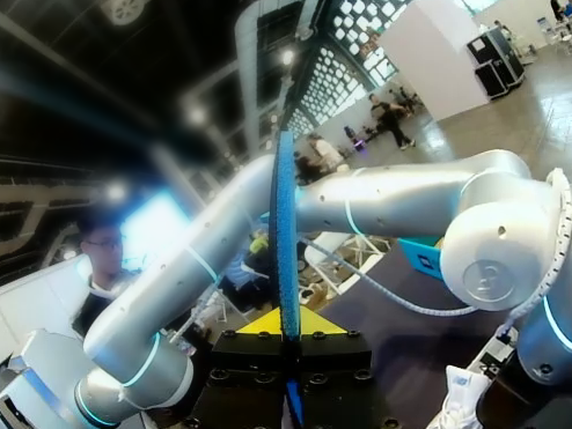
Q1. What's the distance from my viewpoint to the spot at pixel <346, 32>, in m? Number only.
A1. 5.68

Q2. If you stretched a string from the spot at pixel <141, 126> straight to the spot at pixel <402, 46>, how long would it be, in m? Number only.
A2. 7.02

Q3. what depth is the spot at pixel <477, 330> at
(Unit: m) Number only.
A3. 0.39

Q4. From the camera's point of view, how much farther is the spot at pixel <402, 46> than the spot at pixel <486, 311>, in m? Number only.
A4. 3.89

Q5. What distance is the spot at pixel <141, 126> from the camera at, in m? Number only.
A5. 5.58

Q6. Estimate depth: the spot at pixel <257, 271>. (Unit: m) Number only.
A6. 2.77

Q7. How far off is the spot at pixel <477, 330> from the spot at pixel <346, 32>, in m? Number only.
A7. 7.93

